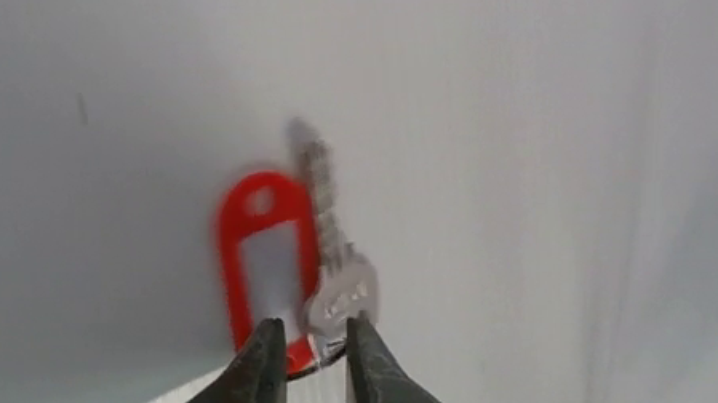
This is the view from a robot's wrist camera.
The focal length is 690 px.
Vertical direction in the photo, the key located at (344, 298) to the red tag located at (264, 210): up.
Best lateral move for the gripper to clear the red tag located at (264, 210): right.
